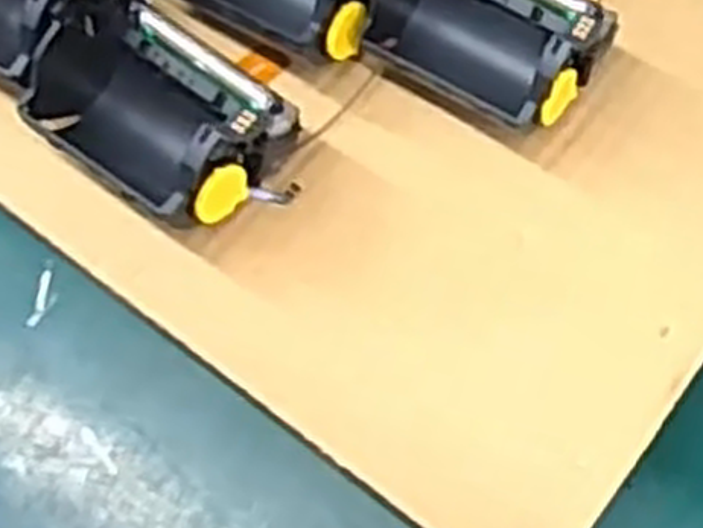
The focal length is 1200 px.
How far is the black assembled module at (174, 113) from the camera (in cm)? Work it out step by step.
Edges: (45, 40), (259, 192)
Real span ≈ 8.1 cm
Span in the image = √((259 - 45)² + (192 - 40)²) = 262 px
Depth = focal length × real span / span in the image = 1200 × 8.1 / 262 = 37.1 cm
